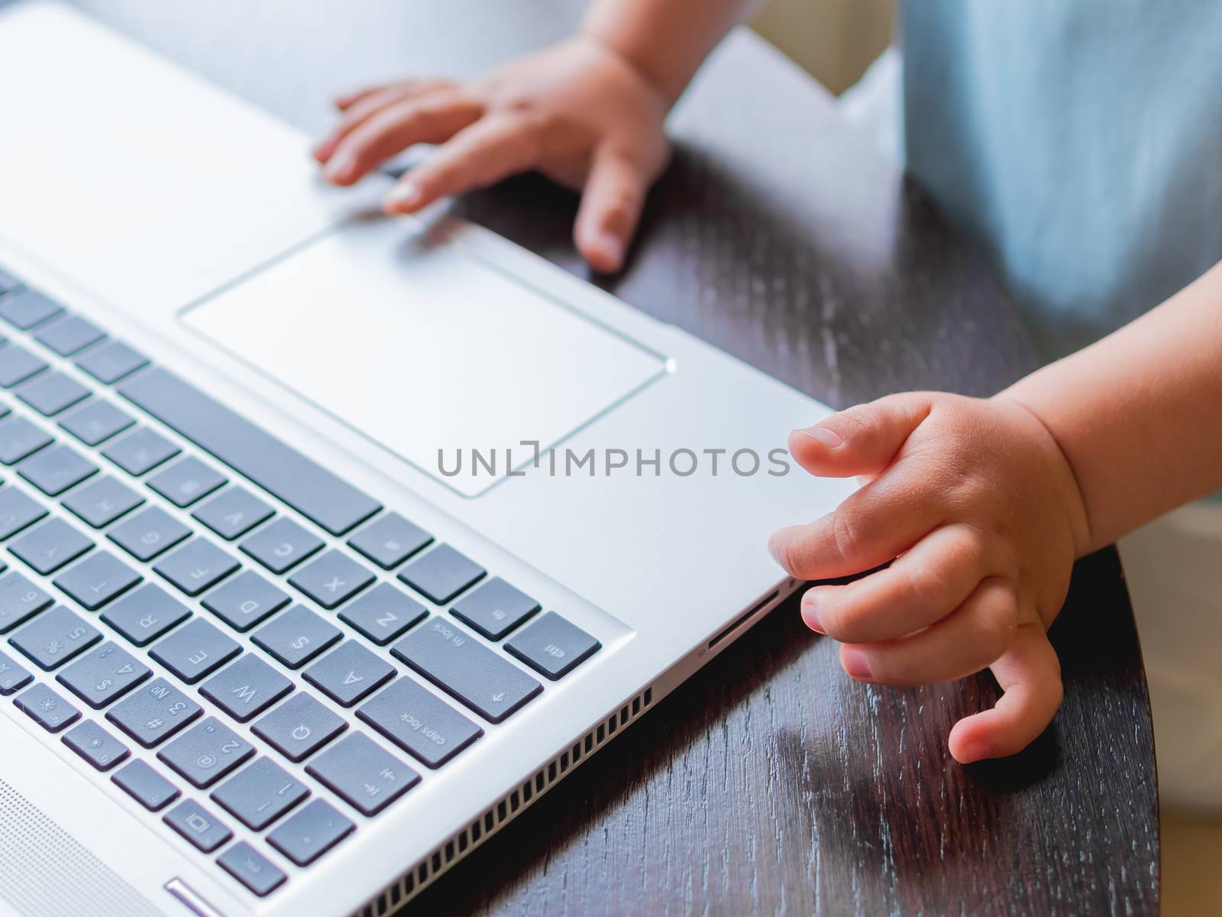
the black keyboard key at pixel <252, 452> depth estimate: 0.51 m
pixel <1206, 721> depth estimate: 0.57 m
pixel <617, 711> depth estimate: 0.45 m
